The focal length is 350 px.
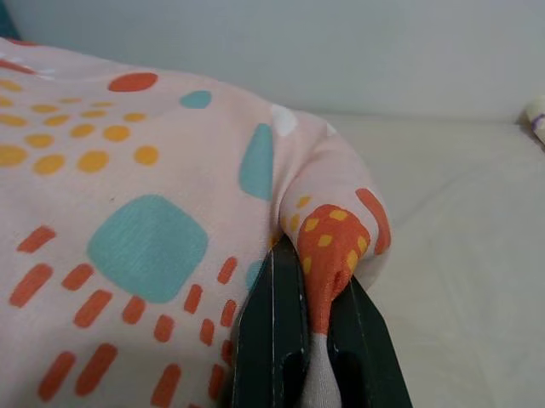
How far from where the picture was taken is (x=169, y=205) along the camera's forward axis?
8.8 centimetres

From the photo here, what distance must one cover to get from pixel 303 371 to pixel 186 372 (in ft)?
0.078

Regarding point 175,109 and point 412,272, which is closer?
point 175,109

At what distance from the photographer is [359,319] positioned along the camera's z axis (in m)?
0.068

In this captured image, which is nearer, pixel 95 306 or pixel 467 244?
pixel 95 306

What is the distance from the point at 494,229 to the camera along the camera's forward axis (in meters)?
0.549

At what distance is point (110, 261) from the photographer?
2.94 inches

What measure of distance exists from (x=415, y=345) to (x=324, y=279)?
382 mm

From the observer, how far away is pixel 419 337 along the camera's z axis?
0.397 metres

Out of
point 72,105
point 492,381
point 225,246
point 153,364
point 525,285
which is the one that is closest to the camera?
point 153,364

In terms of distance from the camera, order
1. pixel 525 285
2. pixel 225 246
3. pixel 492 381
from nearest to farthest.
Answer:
pixel 225 246 → pixel 492 381 → pixel 525 285

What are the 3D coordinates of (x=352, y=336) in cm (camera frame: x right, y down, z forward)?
(1.5, 2.6, 6.5)

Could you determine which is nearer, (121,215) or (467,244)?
(121,215)

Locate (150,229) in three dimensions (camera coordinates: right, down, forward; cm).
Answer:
(-2.9, 0.7, 8.1)

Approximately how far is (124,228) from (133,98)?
0.061 m

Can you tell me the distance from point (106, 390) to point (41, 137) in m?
0.068

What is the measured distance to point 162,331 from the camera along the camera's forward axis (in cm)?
7.1

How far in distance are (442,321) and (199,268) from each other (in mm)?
425

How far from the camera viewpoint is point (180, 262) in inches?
3.17

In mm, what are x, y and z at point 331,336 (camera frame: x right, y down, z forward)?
(11, 27, 66)

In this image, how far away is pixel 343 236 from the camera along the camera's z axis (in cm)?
7.8

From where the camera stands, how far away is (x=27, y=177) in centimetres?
8.0

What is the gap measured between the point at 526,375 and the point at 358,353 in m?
0.439
